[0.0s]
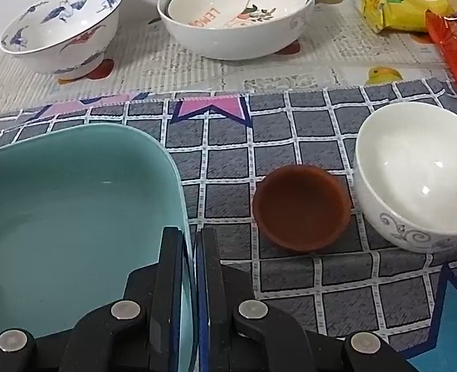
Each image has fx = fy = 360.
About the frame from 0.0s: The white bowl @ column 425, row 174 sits 27.0 centimetres from the camera.
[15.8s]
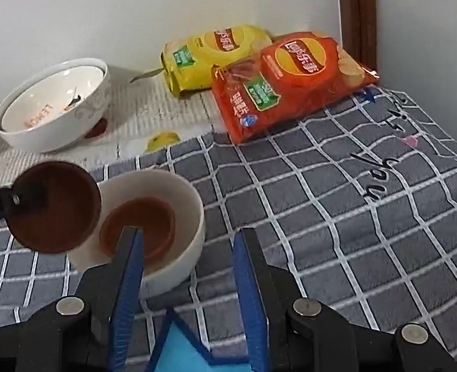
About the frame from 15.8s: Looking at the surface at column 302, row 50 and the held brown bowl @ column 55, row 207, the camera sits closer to the held brown bowl @ column 55, row 207.
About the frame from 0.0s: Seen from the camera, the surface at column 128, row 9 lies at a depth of 50.1 centimetres.
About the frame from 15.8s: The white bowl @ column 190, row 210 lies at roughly 30.8 centimetres from the camera.
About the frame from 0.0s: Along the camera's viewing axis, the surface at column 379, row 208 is 21.9 centimetres out.
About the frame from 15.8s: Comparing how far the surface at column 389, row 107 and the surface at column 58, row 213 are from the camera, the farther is the surface at column 389, row 107.
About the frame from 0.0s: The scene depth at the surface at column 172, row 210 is 13.5 centimetres.
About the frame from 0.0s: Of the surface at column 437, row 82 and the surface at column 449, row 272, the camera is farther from the surface at column 437, row 82.
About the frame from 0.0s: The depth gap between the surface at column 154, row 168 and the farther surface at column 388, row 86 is 21.3 centimetres.
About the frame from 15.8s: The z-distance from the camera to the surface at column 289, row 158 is 39.3 centimetres.
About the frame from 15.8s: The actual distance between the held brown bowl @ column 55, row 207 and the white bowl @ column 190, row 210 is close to 11.4 centimetres.
